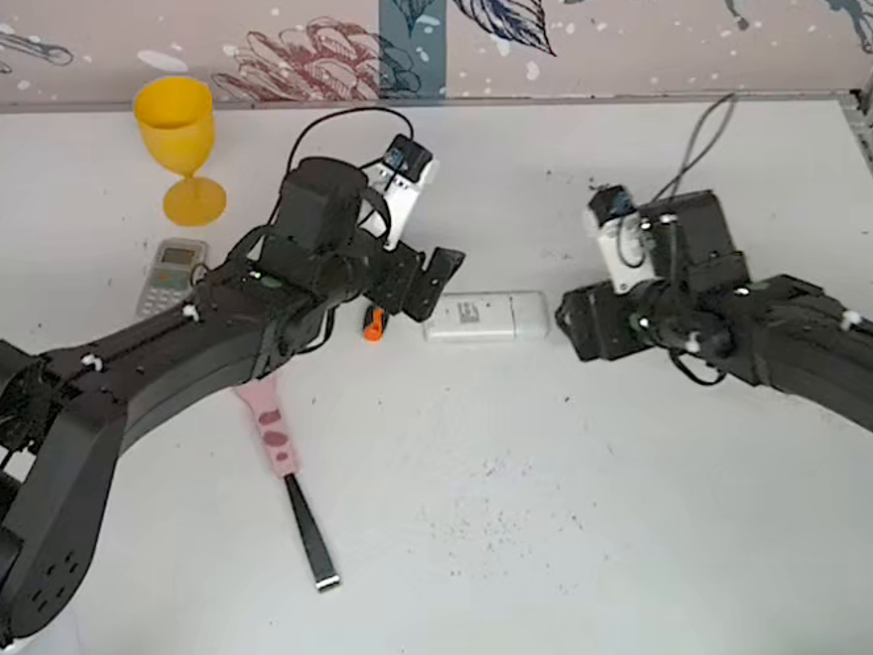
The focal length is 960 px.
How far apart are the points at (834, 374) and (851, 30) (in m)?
0.742
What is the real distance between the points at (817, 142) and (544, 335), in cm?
47.5
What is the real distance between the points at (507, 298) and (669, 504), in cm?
26.4
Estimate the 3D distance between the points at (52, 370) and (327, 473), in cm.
45.4
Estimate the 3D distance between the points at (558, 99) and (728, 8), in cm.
23.5
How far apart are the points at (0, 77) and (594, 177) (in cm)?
77.3
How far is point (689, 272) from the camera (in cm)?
73.6
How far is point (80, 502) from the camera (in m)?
0.486
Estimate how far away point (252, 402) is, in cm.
96.0
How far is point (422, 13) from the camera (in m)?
1.186
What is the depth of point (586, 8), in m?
1.178
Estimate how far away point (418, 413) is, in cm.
96.8
